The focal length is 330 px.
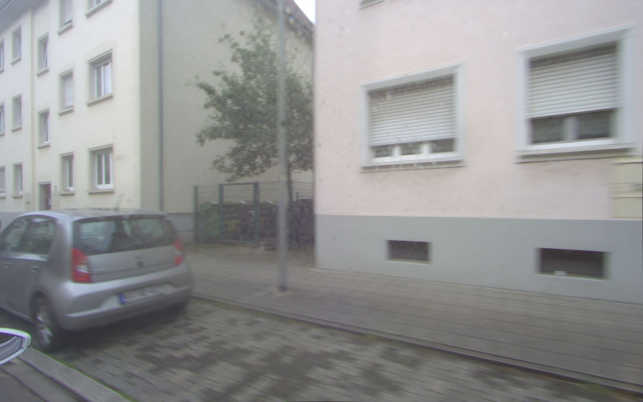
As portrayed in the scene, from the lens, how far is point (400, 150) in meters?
6.25

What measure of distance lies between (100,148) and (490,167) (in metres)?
12.4

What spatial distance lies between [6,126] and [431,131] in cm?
2221

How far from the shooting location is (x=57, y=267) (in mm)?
3373

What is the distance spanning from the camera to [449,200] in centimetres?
561

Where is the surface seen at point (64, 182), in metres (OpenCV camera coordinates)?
(-10.41, -0.94, 13.29)

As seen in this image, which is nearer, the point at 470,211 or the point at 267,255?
the point at 470,211

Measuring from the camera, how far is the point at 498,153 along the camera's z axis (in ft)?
17.1

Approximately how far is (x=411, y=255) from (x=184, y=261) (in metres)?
3.88

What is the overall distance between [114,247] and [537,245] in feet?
18.9

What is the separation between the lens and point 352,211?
6.58 m

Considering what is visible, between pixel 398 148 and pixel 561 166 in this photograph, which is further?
pixel 398 148

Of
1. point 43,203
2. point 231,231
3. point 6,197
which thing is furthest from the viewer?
point 6,197

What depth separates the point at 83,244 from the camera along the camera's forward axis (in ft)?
11.5

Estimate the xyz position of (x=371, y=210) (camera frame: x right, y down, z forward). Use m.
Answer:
(0.95, 0.07, 6.35)

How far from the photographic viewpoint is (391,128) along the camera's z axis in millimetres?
6298

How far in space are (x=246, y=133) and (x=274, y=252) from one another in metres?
3.39

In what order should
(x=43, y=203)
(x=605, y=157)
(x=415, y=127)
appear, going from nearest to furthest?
(x=605, y=157), (x=415, y=127), (x=43, y=203)

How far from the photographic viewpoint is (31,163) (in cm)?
1501

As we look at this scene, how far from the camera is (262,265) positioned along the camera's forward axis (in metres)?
7.40

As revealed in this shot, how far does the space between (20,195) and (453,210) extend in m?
19.2

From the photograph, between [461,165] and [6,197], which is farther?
[6,197]

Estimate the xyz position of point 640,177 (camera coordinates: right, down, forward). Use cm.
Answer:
(420, -37, 434)
